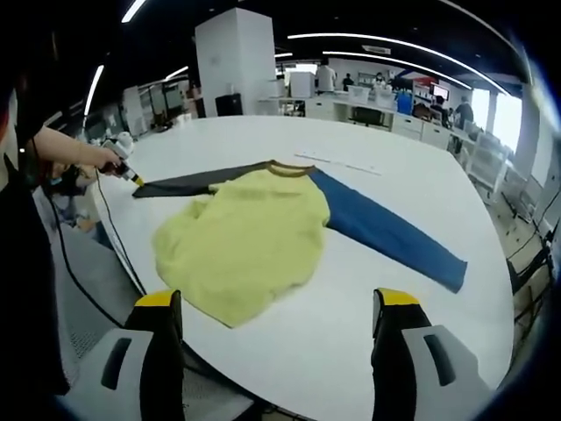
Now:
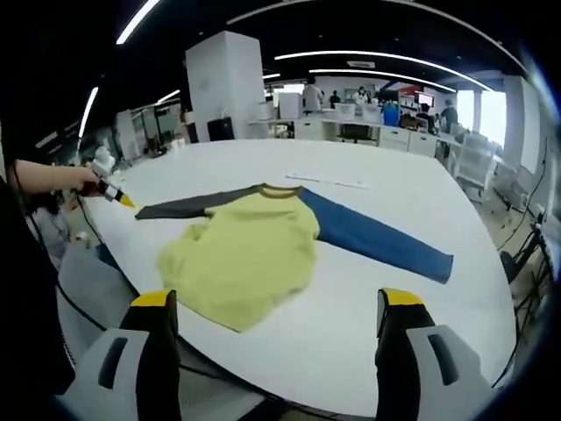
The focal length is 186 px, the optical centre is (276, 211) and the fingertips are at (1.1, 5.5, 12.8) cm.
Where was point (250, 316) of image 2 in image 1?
[246, 311]
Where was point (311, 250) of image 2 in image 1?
[318, 237]
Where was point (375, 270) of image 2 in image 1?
[384, 267]
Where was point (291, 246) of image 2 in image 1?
[297, 231]
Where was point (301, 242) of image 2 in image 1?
[308, 228]
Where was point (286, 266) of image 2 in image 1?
[290, 254]
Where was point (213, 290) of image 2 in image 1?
[208, 275]
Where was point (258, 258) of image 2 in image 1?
[260, 242]
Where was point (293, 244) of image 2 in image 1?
[299, 229]
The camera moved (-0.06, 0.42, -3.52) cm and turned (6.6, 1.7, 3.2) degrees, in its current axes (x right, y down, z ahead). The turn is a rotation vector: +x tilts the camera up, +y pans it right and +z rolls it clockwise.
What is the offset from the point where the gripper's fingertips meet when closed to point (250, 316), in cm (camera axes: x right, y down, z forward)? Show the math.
Same point in image 1: (246, 311)
Lens distortion: too large to triangulate
Depth ≈ 24.4 cm
Right of the camera ≈ -3.8 cm
Down from the camera ≈ 15.8 cm
Offset = (right, down, depth) − fingertips = (-3.8, 15.8, 24.4) − (1.1, 5.5, 12.8) = (-4.9, 10.3, 11.6) cm
Between the fingers? no
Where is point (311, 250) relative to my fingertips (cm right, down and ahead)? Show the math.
Same point in image 1: (318, 237)
Lens distortion: small
With the camera's turn undone = (318, 237) rotated by (-6.6, -1.7, -3.2) degrees = (315, 257)
Disparity in y = 257 − 250 = 7 px, too small to triangulate
Depth ≈ 34.2 cm
Right of the camera ≈ 6.6 cm
Down from the camera ≈ 7.4 cm
Offset = (right, down, depth) − fingertips = (6.6, 7.4, 34.2) − (1.1, 5.5, 12.8) = (5.5, 1.9, 21.4) cm
Between the fingers? no
